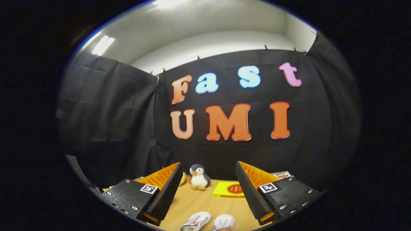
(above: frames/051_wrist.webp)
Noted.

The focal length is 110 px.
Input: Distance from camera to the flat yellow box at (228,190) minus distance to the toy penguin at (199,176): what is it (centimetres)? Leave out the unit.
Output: -12.9
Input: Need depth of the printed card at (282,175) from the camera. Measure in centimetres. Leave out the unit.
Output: 46.6
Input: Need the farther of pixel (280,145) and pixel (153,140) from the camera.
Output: pixel (153,140)
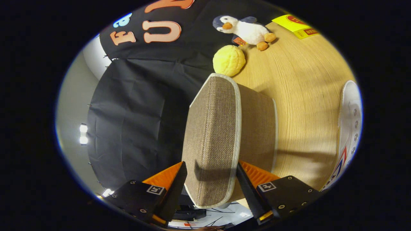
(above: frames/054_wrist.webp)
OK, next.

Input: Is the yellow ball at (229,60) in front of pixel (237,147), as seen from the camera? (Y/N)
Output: N.
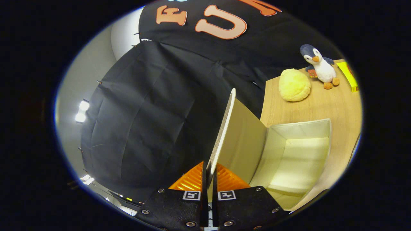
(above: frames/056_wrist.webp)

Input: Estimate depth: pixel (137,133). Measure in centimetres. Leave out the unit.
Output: 68.9
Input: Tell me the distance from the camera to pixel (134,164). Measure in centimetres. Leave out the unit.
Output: 64.7
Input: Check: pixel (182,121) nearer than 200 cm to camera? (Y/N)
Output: Y.
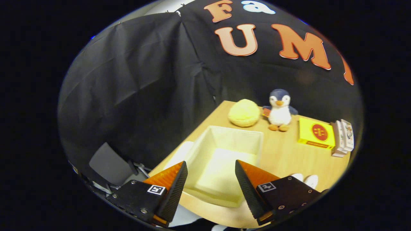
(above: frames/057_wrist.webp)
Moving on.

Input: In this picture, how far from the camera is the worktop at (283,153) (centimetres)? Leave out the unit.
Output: 34.6
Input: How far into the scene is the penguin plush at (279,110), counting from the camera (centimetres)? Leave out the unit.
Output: 44.9
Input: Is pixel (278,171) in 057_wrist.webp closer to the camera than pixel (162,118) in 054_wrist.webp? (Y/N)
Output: Y.
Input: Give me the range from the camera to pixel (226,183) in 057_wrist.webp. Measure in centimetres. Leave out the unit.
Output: 31.3
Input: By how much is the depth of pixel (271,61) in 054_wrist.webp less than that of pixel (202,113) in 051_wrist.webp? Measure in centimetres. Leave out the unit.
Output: 73.2
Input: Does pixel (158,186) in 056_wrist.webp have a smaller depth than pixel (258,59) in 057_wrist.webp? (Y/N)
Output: N.
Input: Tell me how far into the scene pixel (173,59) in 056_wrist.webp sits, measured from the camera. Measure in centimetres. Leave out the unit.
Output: 77.3
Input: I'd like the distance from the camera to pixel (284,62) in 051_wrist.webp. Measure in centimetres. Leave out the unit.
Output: 68.7
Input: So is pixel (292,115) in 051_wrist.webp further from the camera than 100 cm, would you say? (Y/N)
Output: N.
